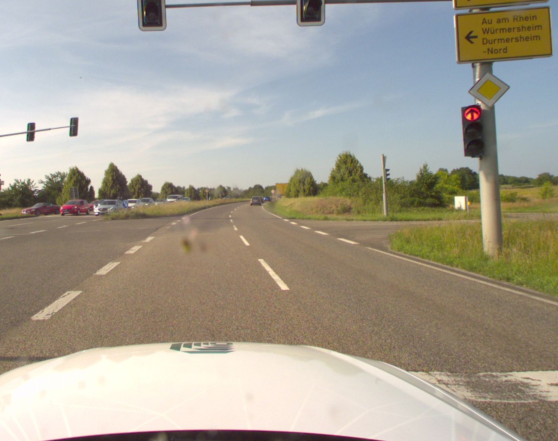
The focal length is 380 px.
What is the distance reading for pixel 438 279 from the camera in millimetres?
8024

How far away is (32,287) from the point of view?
6.00m

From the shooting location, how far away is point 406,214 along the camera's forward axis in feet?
87.6

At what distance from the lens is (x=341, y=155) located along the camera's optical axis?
4783 cm

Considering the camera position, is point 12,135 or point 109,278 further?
point 12,135

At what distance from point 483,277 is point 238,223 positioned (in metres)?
15.4

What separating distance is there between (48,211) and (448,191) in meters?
36.4

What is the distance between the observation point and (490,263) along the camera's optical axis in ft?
29.0

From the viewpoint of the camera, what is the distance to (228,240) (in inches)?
536

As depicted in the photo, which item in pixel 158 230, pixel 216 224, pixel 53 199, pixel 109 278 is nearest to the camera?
pixel 109 278

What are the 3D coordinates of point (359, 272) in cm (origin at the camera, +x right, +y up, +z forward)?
(152, -102, 840)

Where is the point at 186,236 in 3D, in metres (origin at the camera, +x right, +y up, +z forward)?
(-3.72, -0.62, 14.95)

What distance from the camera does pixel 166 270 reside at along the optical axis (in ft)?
26.0

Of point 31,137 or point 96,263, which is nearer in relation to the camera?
point 96,263

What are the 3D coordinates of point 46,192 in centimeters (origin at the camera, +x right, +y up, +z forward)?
(-4640, 535, 6885)

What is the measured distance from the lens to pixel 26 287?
597 cm

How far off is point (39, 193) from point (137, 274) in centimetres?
7737

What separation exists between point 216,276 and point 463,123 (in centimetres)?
656

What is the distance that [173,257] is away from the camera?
9.49m

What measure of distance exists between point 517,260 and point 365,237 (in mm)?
6894

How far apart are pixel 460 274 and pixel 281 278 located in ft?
11.5

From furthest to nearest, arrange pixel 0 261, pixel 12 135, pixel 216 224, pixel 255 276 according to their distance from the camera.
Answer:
pixel 12 135 > pixel 216 224 > pixel 0 261 > pixel 255 276

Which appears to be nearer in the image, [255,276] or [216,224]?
[255,276]
